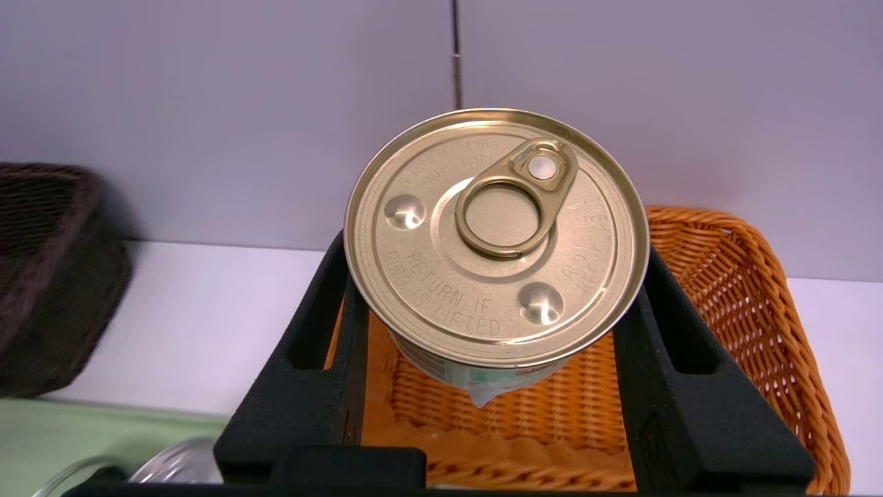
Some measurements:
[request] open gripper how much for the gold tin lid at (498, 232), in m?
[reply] 0.067 metres
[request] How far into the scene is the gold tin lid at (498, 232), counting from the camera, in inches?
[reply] 3.8 inches
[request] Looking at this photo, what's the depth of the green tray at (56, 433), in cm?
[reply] 34.8 centimetres
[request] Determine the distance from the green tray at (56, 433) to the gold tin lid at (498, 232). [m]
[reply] 0.429 metres
